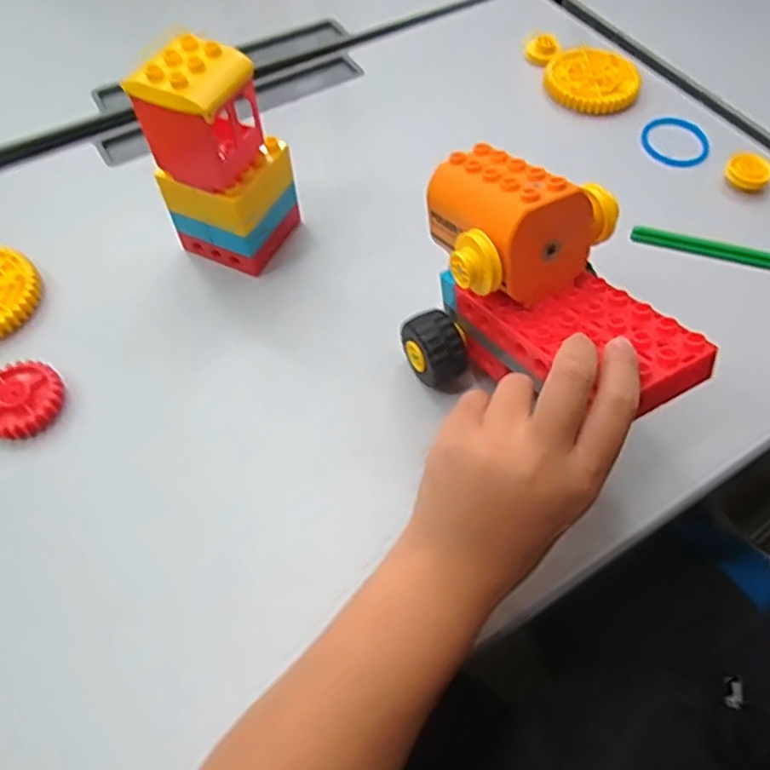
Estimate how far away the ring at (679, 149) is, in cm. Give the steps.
Opposite edges: (640, 142), (710, 142)
True size ~ 5.8 cm
Size in the image = 710 - 640 = 70 px
Focal length ~ 610 px
Depth = focal length * true size / size in the image = 610 * 5.8 / 70 = 50.5 cm
